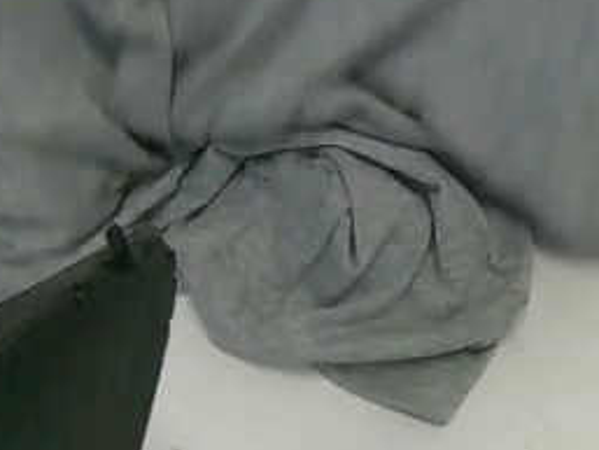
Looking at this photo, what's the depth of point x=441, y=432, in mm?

That's 357 millimeters.

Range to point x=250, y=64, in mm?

Roughly 365 millimeters from the viewpoint.

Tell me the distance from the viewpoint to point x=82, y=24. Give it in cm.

Approximately 36.6 centimeters.

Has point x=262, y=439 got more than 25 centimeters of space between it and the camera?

Yep

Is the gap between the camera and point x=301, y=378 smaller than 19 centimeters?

Nope

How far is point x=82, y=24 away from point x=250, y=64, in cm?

It comes to 6.6 centimeters.

